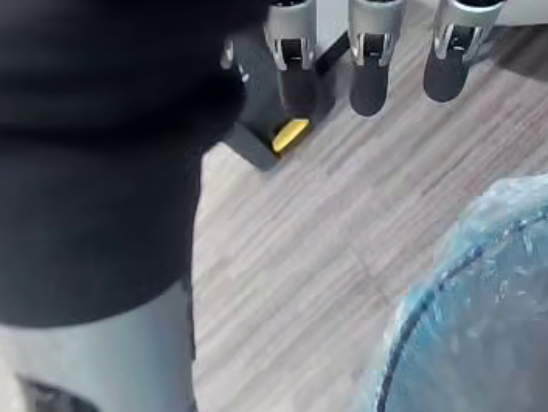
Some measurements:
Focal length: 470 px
(1) How far into the scene is the surface at x=156, y=313, counting from the camera? Answer in millimetres.
Solution: about 72 mm
(2) Depth reading at the surface at x=416, y=341? Answer in millimetres.
Solution: about 245 mm
(3) What's the camera depth reading for the surface at x=519, y=229? Answer in millimetres.
Solution: about 230 mm
(4) I want to know how far the surface at x=39, y=117 is from the camera. Answer in millimetres.
Solution: about 53 mm
(5) What's the depth of the surface at x=188, y=176 in this frame? Answer in millimetres.
Solution: about 66 mm
(6) Say the depth of the surface at x=39, y=381. Answer in millimetres.
Solution: about 71 mm
